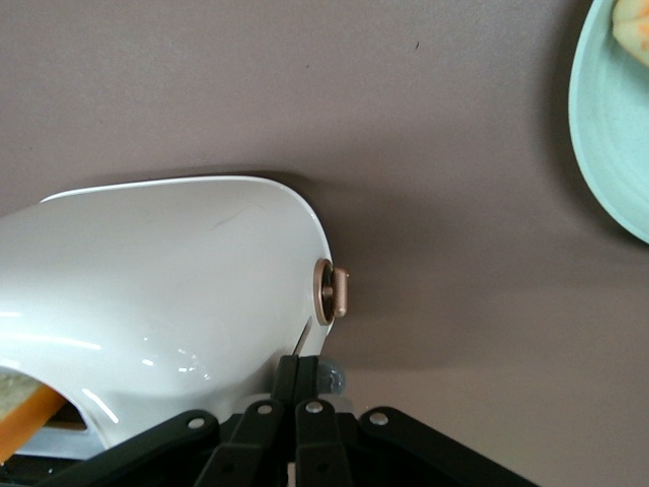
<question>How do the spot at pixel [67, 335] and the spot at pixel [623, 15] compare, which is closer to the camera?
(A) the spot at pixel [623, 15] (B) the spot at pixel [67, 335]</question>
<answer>B</answer>
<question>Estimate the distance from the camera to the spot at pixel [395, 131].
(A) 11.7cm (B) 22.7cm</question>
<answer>B</answer>
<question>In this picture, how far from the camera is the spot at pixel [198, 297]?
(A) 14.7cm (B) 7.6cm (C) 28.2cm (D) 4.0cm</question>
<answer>A</answer>
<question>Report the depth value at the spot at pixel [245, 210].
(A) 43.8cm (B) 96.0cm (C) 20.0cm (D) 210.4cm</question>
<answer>C</answer>
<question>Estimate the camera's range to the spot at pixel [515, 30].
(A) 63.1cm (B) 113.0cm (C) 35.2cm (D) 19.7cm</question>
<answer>D</answer>
